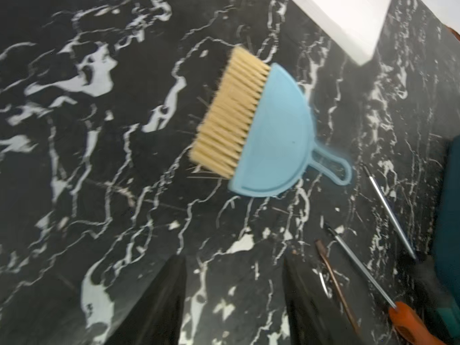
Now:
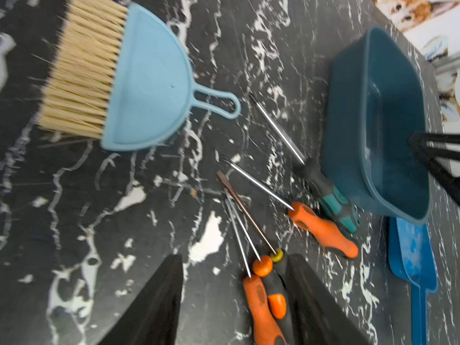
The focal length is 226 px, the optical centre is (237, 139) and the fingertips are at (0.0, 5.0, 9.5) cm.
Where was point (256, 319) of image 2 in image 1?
out of view
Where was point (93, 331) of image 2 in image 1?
out of view
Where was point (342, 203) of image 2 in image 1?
out of view
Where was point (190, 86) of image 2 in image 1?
[308, 145]
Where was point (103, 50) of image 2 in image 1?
[247, 100]
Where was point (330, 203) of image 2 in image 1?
[445, 319]
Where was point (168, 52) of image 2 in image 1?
[294, 110]
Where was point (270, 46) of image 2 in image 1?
[385, 117]
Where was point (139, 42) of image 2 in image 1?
[273, 97]
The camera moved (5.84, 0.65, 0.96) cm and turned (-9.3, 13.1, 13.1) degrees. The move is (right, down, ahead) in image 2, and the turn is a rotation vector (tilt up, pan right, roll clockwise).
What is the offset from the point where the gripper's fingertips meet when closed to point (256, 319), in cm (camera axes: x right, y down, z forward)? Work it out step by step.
Same point in image 1: out of view, so can't triangulate
Estimated depth ~ 19.9 cm
Right of the camera ~ 1.8 cm
Down from the camera ~ 14.9 cm
Offset = (right, down, depth) - fingertips = (1.8, 14.9, 19.9) - (0.0, 5.0, 9.5) = (1.8, 9.9, 10.4) cm
Between the fingers? no
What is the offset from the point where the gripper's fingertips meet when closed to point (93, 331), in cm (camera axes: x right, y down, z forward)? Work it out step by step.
Same point in image 1: out of view, so can't triangulate
Estimated depth ~ 14.9 cm
Right of the camera ~ -9.5 cm
Down from the camera ~ 11.9 cm
Offset = (right, down, depth) - fingertips = (-9.5, 11.9, 14.9) - (0.0, 5.0, 9.5) = (-9.5, 6.9, 5.4) cm
Between the fingers? no
